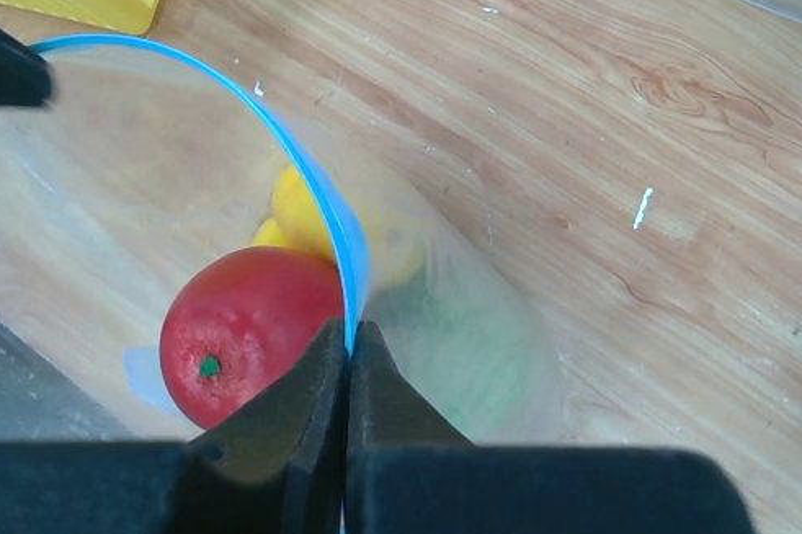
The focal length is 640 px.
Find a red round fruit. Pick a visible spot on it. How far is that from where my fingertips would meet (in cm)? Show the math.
Where the fingertips would meet: at (351, 337), depth ≈ 14.9 cm
Red round fruit: at (240, 324), depth ≈ 22.9 cm
Ahead = object depth - fingertip depth = 22.9 - 14.9 = 8.0 cm
Right of the fingertips ≈ -4.3 cm
Down from the fingertips ≈ 0.6 cm
Distance = √(ahead² + right² + down²) = √(8.0² + (-4.3)² + 0.6²) = 9.1 cm
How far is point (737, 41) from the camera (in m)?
0.374
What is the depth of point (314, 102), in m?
0.410
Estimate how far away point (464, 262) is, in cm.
38.0
